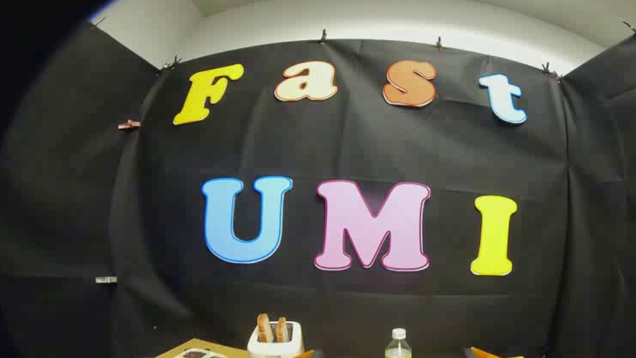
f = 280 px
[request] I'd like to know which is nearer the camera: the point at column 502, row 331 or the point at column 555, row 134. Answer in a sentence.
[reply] The point at column 502, row 331 and the point at column 555, row 134 differ in depth, and the closer of them is the point at column 502, row 331.
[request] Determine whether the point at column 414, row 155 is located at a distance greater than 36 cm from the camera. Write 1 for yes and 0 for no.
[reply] 1
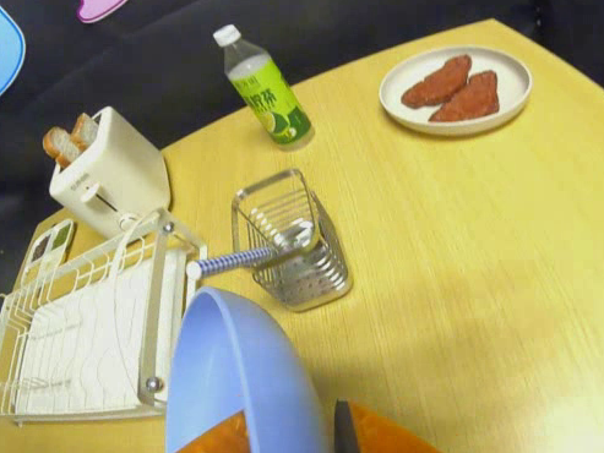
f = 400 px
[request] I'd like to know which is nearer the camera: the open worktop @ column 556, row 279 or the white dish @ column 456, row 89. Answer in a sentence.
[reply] The open worktop @ column 556, row 279 and the white dish @ column 456, row 89 differ in depth, and the closer of them is the open worktop.
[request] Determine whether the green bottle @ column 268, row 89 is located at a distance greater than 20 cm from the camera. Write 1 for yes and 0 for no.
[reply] 1
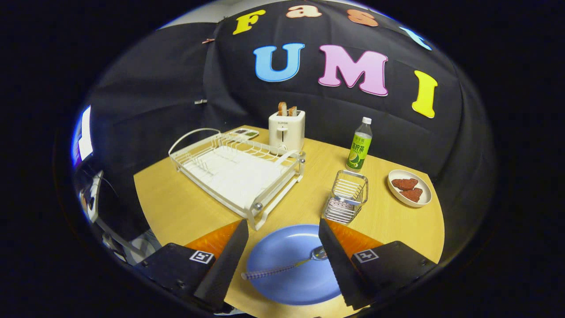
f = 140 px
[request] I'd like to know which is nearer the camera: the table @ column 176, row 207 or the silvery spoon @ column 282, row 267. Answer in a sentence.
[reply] The table @ column 176, row 207 and the silvery spoon @ column 282, row 267 differ in depth, and the closer of them is the silvery spoon.
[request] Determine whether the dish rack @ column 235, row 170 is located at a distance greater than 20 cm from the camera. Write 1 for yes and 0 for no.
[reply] 1
